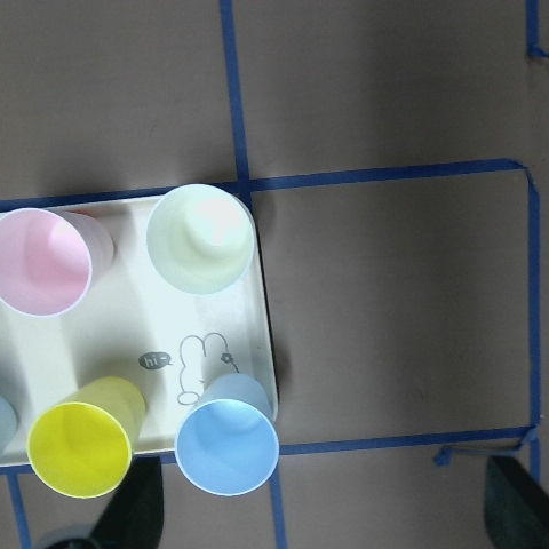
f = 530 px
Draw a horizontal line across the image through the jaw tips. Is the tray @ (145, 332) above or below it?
In the image, the tray @ (145, 332) is above the jaw tips.
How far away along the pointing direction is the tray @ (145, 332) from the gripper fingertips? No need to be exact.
The forward distance from the fingertips along the gripper's axis to the tray @ (145, 332) is 0.30m.
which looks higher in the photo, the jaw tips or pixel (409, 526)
In the photo, the jaw tips appear higher than pixel (409, 526).
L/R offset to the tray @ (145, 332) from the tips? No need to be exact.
Taken left-right from the claw, the tray @ (145, 332) is located 0.14m left.
